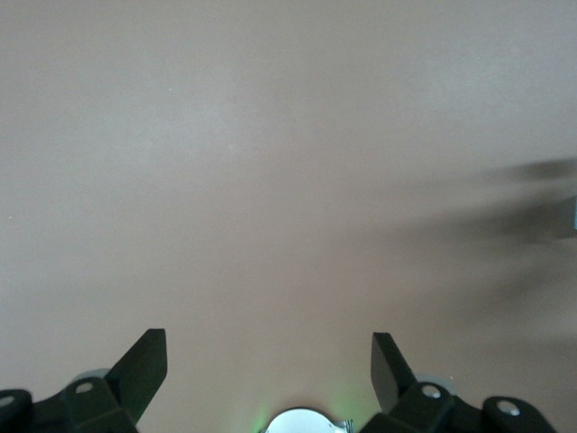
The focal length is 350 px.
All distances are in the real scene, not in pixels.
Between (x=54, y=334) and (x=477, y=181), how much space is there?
0.840m

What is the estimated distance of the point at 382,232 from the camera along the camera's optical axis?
0.615m

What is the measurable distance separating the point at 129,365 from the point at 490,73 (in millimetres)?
643

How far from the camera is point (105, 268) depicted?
0.650 metres

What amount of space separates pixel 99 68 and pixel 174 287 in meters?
0.399

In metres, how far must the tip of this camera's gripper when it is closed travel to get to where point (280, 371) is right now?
0.566

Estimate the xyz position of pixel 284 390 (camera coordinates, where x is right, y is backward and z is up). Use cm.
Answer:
(-1.4, -68.9, -33.6)

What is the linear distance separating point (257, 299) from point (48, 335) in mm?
425

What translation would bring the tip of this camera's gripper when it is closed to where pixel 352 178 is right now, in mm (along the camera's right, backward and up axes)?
(116, -434, 134)

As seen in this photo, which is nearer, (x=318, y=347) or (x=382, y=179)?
(x=382, y=179)

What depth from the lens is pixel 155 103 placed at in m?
0.585

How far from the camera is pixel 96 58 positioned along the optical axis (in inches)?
22.60

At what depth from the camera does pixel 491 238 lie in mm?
609

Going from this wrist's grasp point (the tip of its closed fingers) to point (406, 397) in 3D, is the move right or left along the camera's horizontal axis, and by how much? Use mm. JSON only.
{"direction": "right", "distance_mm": 45}

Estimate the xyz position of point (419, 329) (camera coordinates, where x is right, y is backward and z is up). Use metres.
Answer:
(0.240, -0.650, -0.204)

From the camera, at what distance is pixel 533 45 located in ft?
1.788

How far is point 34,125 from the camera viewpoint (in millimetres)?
601

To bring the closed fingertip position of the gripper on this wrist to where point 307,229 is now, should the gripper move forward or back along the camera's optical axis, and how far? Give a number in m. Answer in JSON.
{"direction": "forward", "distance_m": 0.455}

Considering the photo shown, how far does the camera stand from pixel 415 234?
24.16 inches

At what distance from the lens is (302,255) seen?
630 millimetres

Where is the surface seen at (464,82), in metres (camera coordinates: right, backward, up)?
(0.280, -0.560, 0.223)

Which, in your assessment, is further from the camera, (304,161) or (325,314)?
(325,314)

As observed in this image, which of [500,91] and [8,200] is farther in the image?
[8,200]

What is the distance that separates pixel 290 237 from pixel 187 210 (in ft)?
0.625

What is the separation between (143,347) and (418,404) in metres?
0.097
